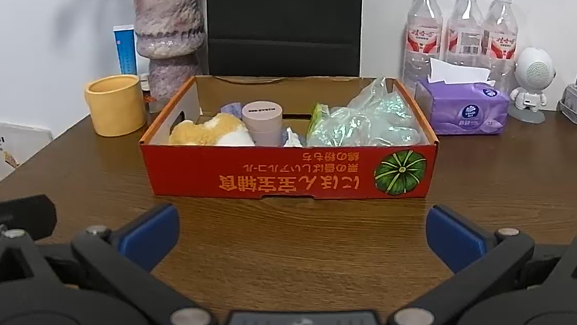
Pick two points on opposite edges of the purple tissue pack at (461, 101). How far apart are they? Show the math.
True size ≈ 8.0 cm
Edge pixels: (459, 134), (463, 83)
Size in pixels = √((463 - 459)² + (134 - 83)²) = 51 px
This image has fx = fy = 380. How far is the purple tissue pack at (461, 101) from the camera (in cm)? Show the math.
Depth = focal length · true size / size in pixels = 380 · 8.0 / 51 = 59.6 cm
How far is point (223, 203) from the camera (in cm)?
42.0
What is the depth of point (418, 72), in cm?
64.5
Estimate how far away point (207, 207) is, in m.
0.413
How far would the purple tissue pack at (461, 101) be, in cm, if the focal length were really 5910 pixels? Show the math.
Depth = focal length · true size / size in pixels = 5910 · 8.0 / 51 = 927.1 cm
